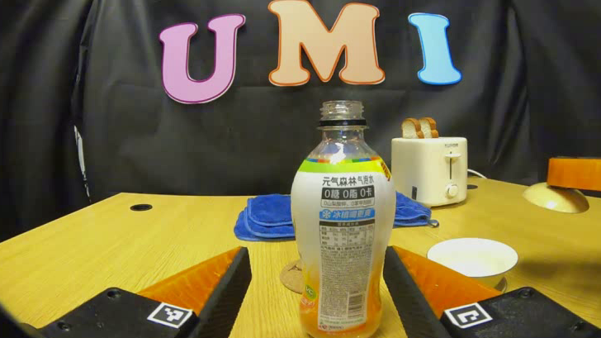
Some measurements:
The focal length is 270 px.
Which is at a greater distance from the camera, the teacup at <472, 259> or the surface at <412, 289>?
the teacup at <472, 259>

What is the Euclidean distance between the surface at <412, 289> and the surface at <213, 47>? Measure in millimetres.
825 mm

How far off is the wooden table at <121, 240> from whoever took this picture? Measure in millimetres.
351 mm

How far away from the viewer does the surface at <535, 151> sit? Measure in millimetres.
636 mm

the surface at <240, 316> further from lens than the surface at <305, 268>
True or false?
true

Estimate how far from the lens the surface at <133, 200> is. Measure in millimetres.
591 mm

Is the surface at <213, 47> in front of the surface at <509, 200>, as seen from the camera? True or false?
false

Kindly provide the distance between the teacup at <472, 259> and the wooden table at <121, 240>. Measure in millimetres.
475 mm

